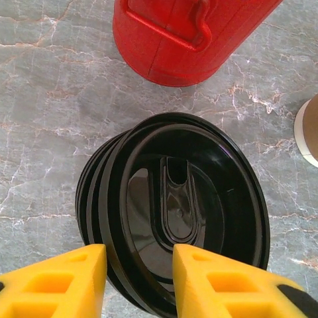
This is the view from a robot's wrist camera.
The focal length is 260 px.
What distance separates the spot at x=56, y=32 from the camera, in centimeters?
around 18.2 centimeters
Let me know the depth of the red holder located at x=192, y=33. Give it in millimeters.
around 124 millimeters
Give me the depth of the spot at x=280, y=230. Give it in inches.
around 7.9 inches
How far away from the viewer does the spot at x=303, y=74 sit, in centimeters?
around 22.0 centimeters
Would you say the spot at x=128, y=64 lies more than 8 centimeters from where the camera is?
yes
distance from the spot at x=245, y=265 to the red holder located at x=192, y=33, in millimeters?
around 102 millimeters
